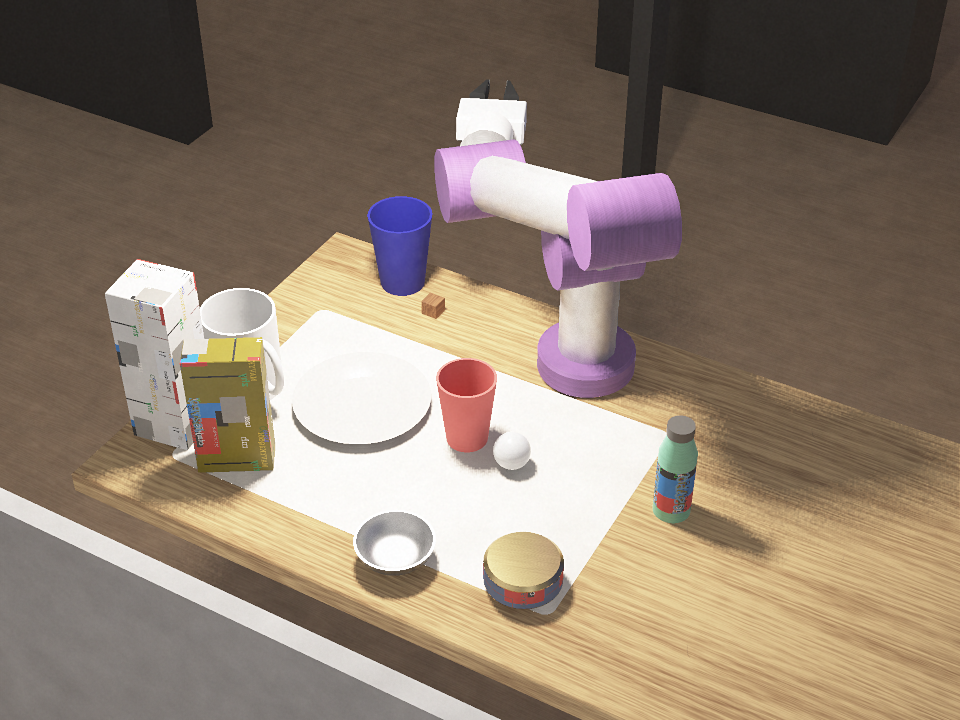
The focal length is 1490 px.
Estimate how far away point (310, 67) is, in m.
3.916
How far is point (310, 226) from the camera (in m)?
3.362
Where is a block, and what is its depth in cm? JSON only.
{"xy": [433, 305], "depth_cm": 190.8}
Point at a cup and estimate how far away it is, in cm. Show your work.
Position in the image: (466, 402)
Opposite edges: (466, 358), (466, 451)
Size in the image = 451 - 358 = 93 px
Actual size ≈ 10.8 cm
Depth = focal length · actual size / size in the image = 1490 · 10.8 / 93 = 173.0 cm
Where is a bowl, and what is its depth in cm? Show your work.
Position in the image: (394, 542)
Opposite edges: (353, 543), (435, 543)
Size in the image = 435 - 353 = 82 px
Actual size ≈ 8.8 cm
Depth = focal length · actual size / size in the image = 1490 · 8.8 / 82 = 159.9 cm
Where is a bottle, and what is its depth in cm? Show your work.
Position in the image: (676, 471)
Opposite edges: (657, 467), (695, 471)
Size in the image = √((695 - 657)² + (471 - 467)²) = 38 px
Actual size ≈ 4.1 cm
Depth = focal length · actual size / size in the image = 1490 · 4.1 / 38 = 160.8 cm
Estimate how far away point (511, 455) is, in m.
1.681
